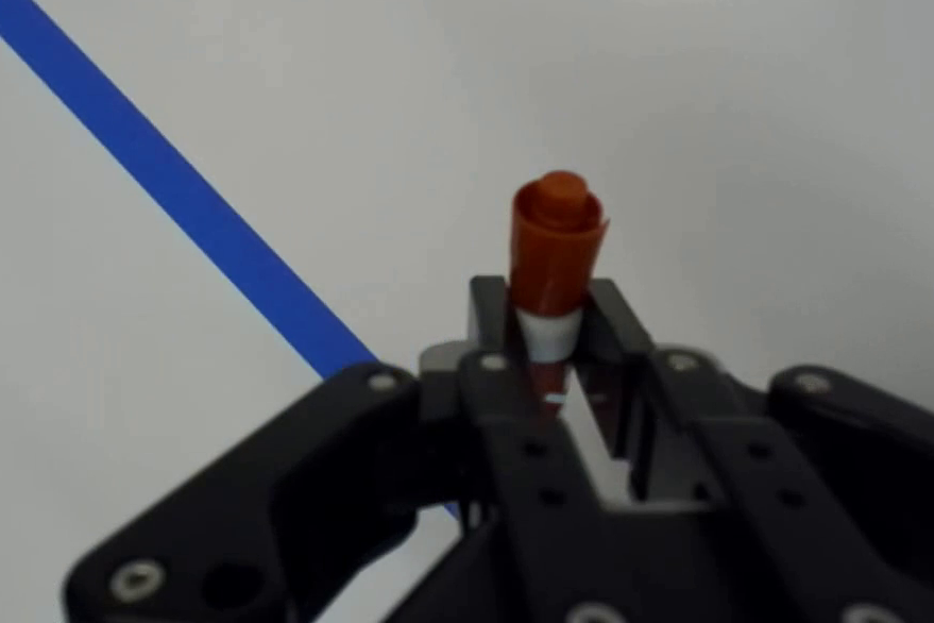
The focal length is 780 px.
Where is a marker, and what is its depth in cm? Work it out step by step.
Pixel: (560, 225)
Edges: (509, 280), (586, 299)
Apparent size = √((586 - 509)² + (299 - 280)²) = 79 px
True size ≈ 1.5 cm
Distance from the camera = focal length · true size / apparent size = 780 · 1.5 / 79 = 14.8 cm
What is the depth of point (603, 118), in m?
0.268
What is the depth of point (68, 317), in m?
0.355
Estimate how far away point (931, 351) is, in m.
0.245
